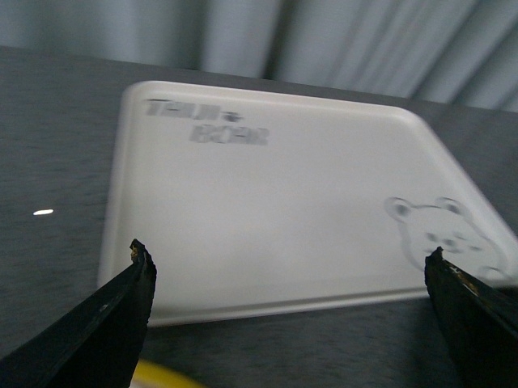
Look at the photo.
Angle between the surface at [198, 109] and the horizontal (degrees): 0°
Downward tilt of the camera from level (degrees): 45°
